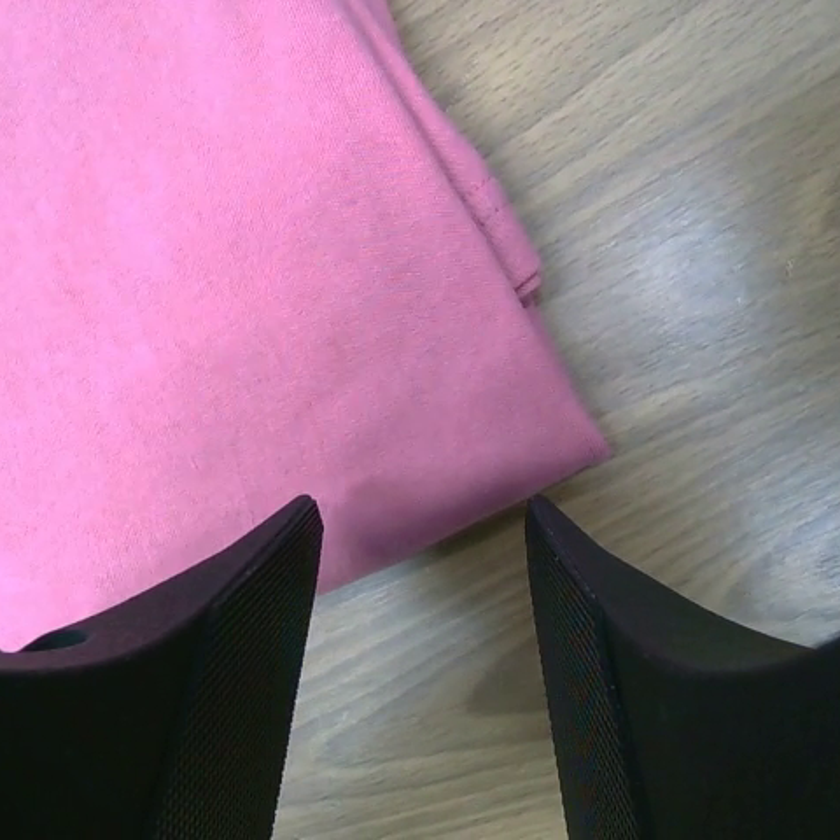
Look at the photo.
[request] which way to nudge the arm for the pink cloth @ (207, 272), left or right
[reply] left
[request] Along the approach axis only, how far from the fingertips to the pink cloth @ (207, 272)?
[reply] approx. 1.7 in
